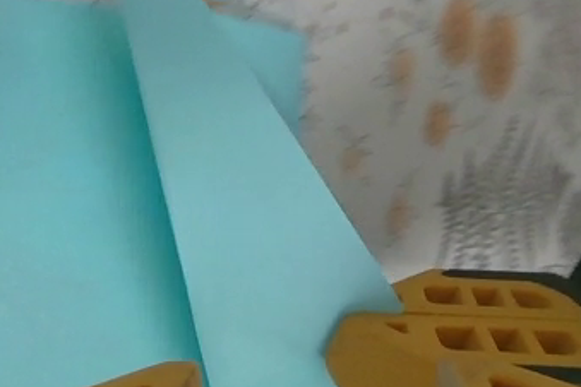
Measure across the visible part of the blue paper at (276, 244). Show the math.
True size ≈ 4.1 cm
Endpoints: (181, 268), (351, 226)
Size in pixels = √((351 − 181)² + (268 − 226)²) = 175 px
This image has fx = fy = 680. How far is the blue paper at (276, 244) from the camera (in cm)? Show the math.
Depth = focal length × true size / size in pixels = 680 × 4.1 / 175 = 15.9 cm
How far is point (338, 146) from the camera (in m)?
0.230
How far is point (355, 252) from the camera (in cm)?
16.2
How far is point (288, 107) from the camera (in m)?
0.208
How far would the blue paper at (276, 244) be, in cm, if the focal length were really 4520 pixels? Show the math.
Depth = focal length × true size / size in pixels = 4520 × 4.1 / 175 = 105.9 cm
